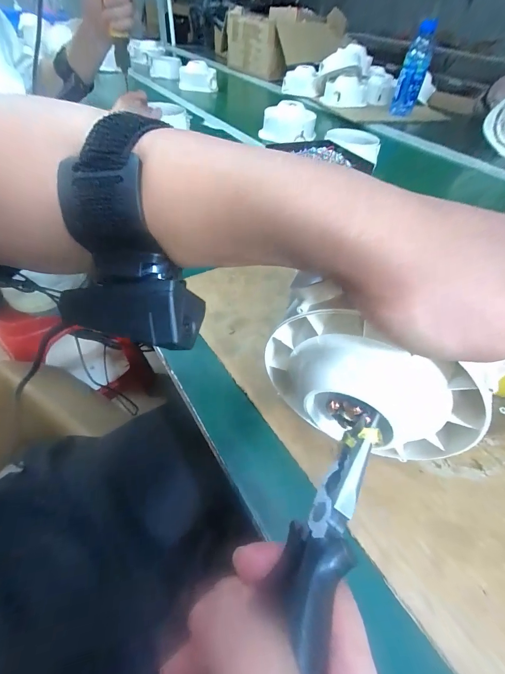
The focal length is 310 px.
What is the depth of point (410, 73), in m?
0.858
